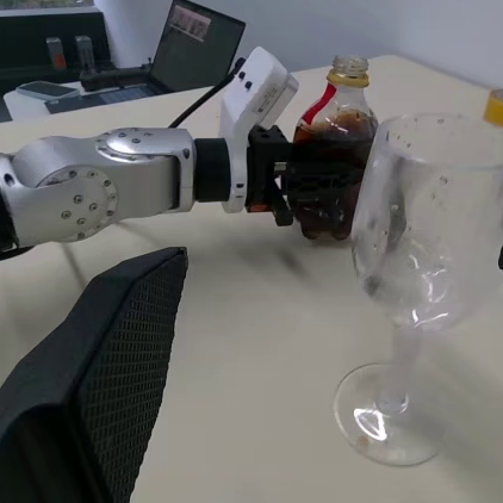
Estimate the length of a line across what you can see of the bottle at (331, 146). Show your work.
Real span ≈ 15.2 cm
Edges: (308, 237), (355, 56)
Span in the image = √((355 − 308)² + (237 − 56)²) = 187 px
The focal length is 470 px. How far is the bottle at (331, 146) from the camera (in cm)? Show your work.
Depth = focal length × real span / span in the image = 470 × 15.2 / 187 = 38.2 cm
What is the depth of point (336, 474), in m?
0.251
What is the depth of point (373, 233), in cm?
20.1
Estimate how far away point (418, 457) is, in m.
0.259
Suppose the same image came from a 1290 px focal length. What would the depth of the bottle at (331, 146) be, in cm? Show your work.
Depth = focal length × real span / span in the image = 1290 × 15.2 / 187 = 104.9 cm
